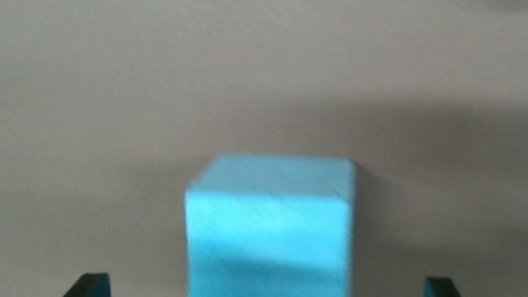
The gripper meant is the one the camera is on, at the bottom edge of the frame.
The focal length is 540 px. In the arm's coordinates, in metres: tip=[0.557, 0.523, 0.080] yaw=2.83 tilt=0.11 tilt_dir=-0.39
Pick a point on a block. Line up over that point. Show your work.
Block: pixel (268, 217)
Going straight down, the gripper lands at: (286, 249)
Offset right in the image: about -0.006 m
Offset up in the image: about 0.013 m
Image right, in the arm's axes = (cos(yaw), sin(yaw)) = (cos(2.83), sin(2.83)) = (-0.952, 0.307)
Image up, in the arm's axes = (-sin(yaw), cos(yaw)) = (-0.307, -0.952)
Move = offset right * image right + offset up * image up = -0.006 * (-0.952, 0.307) + 0.013 * (-0.307, -0.952) = (0.002, -0.014) m
Goal = tip + move = (0.557, 0.523) + (0.002, -0.014) = (0.559, 0.509) m
Length of the move = sqrt(0.002^2 + (-0.014)^2) = 0.014 m
Lined up before moving (within 0.02 m)? 0.014 < 0.02, so yes
